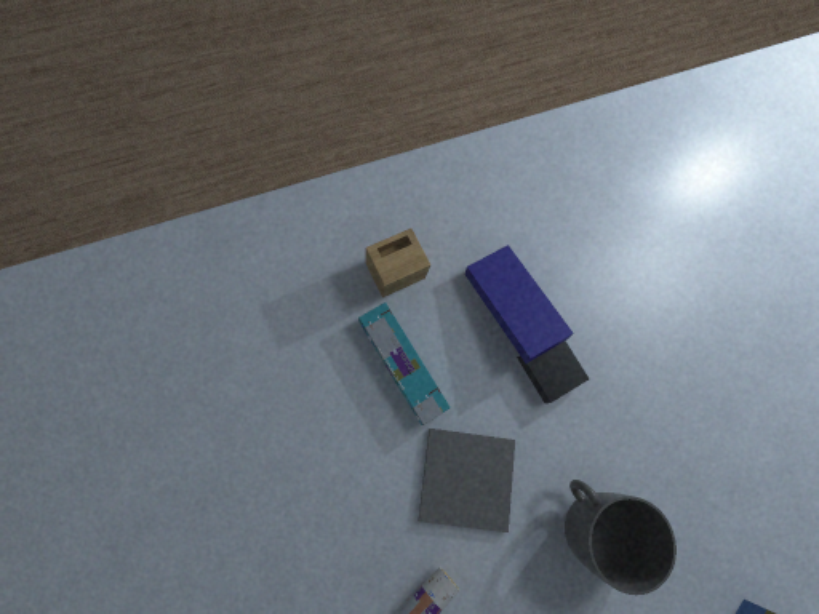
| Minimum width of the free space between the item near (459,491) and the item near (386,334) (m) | 0.008 metres |
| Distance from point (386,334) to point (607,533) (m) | 0.357 metres |
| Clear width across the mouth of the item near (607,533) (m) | 0.091 metres |
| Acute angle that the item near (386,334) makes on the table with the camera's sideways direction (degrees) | 58 degrees |
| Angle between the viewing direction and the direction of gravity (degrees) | 15 degrees |
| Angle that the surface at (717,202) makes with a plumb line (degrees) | 90 degrees |
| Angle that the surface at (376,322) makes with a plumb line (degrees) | 90 degrees |
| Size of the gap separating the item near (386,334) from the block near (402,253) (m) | 0.011 metres |
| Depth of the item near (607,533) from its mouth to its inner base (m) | 0.070 metres |
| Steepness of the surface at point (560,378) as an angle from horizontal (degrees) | 0 degrees |
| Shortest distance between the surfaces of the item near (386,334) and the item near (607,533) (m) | 0.163 metres |
